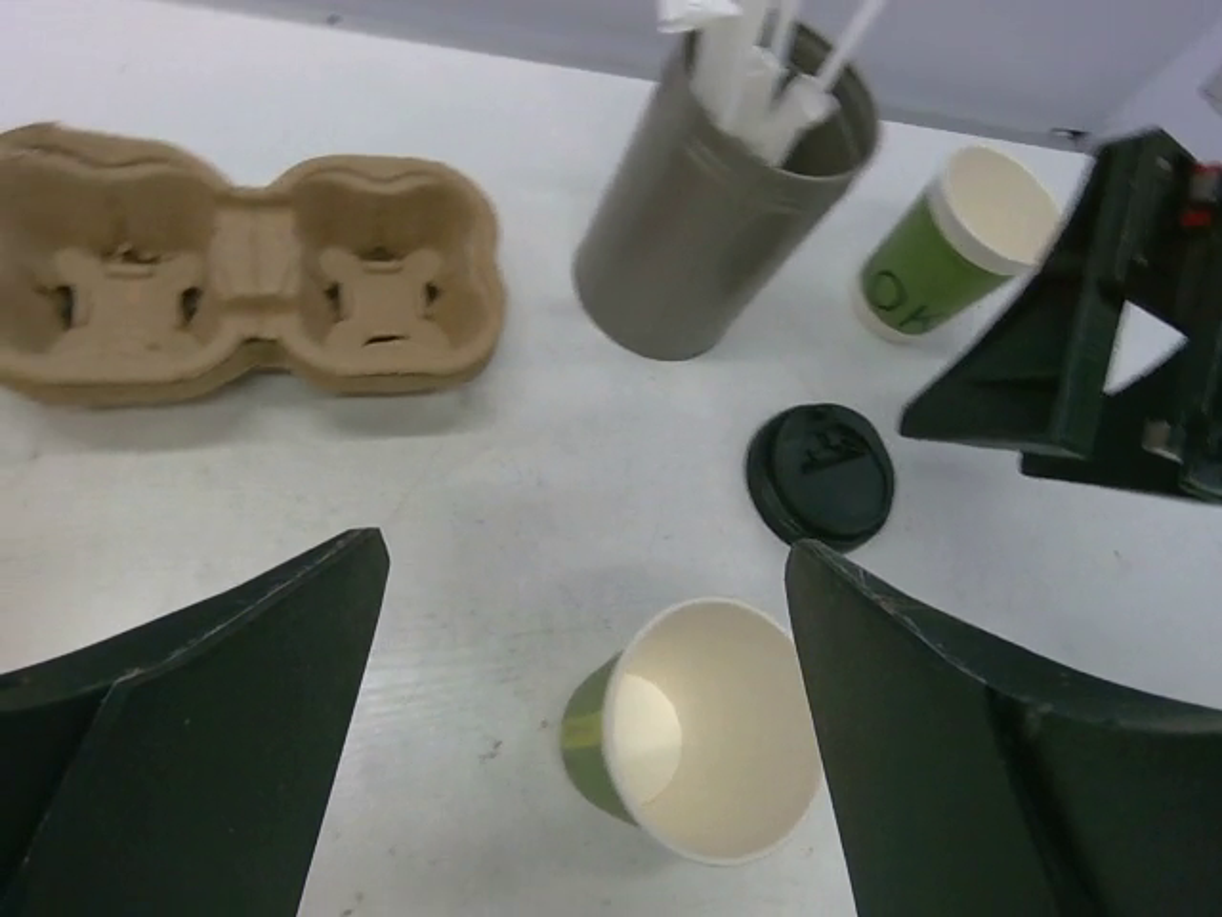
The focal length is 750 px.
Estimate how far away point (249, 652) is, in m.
0.096
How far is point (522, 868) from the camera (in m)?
0.321
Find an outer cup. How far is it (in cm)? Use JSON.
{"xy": [690, 734], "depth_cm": 35.6}
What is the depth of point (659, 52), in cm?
55.9
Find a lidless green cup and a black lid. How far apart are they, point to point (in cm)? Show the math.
Lidless green cup: pixel (982, 224), depth ~ 43.1 cm
Black lid: pixel (821, 476), depth ~ 42.1 cm
Gap in the image plane ~ 17.5 cm
Depth gap = 43.1 - 42.1 = 1.0 cm
Straight-line distance = sqrt(gap in the image plane**2 + depth gap**2) = sqrt(17.5**2 + 1.0**2) = 17.5 cm
